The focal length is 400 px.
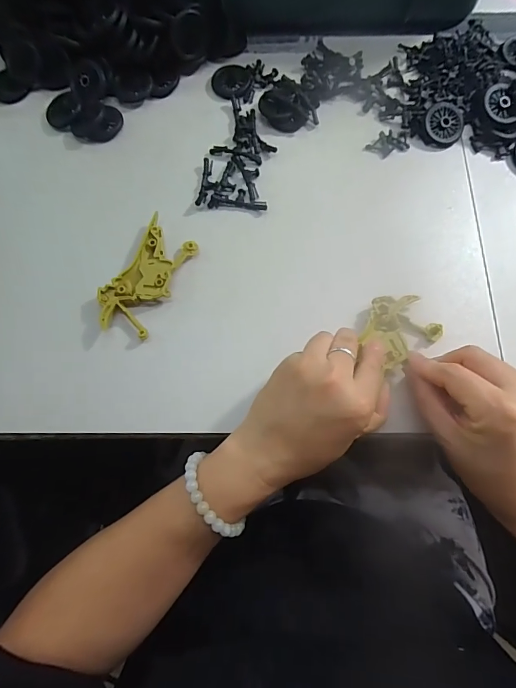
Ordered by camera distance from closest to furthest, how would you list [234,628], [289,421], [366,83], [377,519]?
[289,421], [234,628], [366,83], [377,519]

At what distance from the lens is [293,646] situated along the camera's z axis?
356mm

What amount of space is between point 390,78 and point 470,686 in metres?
0.552

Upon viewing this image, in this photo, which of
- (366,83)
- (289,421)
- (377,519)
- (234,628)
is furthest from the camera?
(377,519)

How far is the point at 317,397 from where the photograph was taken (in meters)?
0.231

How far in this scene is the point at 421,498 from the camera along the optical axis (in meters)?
0.428

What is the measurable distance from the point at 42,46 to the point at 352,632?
2.068 feet

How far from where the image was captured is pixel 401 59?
0.389 metres

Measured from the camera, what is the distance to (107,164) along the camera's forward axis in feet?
1.212

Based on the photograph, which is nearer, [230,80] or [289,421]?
[289,421]

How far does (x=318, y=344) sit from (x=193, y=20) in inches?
12.78

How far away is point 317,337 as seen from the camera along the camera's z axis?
0.888 ft

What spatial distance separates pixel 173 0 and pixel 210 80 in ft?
0.225

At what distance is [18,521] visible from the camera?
44.6 cm

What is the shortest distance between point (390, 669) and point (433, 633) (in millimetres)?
51

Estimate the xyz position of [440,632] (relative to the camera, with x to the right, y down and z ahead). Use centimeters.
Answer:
(16.8, 26.6, 36.3)

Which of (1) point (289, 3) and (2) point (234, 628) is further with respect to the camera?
(1) point (289, 3)

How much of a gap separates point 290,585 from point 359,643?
79 mm

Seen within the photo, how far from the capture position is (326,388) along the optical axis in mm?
229

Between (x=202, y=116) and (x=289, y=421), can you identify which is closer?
(x=289, y=421)

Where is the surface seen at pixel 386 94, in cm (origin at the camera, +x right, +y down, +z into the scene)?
(12.3, -24.0, 37.9)

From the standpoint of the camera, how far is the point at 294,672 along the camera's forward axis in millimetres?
344

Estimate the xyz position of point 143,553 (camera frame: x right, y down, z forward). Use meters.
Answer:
(-0.072, 0.132, 0.249)
